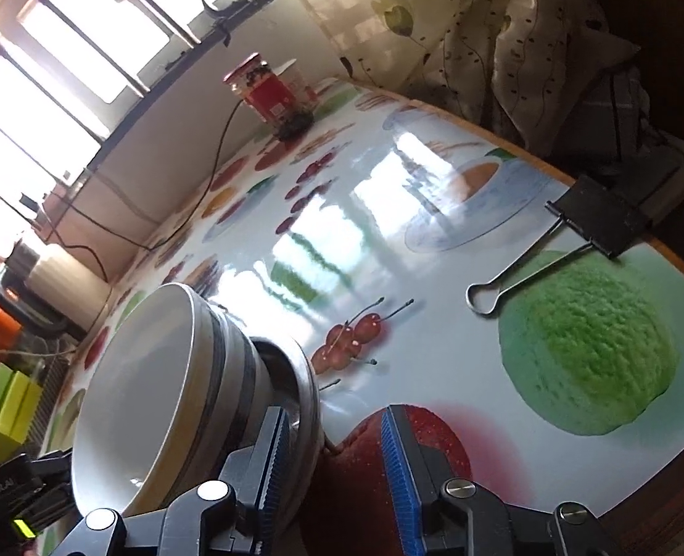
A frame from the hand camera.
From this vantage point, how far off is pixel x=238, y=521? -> Around 6.6 cm.
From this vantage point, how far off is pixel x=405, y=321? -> Around 18.9 cm.
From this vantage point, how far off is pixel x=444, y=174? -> Around 24.6 cm.
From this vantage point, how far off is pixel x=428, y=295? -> Around 19.1 cm.
